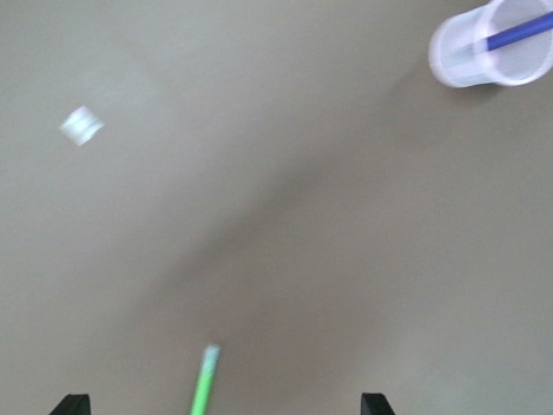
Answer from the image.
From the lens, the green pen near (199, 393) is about 57 centimetres away.
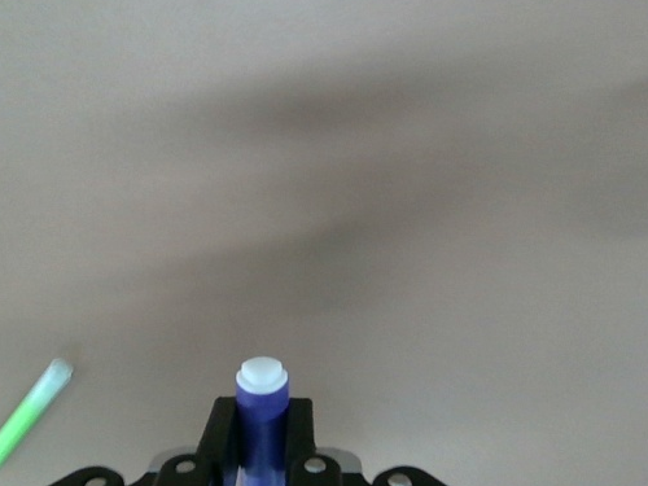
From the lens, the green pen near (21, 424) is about 34 centimetres away.
